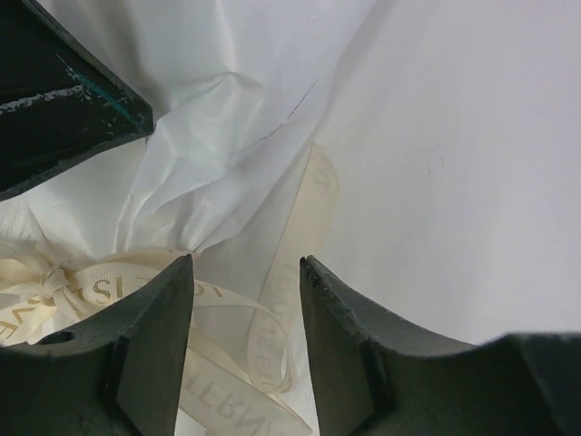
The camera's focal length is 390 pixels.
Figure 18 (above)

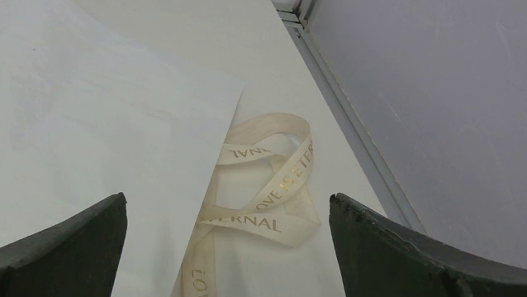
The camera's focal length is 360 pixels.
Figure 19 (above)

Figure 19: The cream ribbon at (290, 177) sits 15.4 cm from the gripper's fingertips.
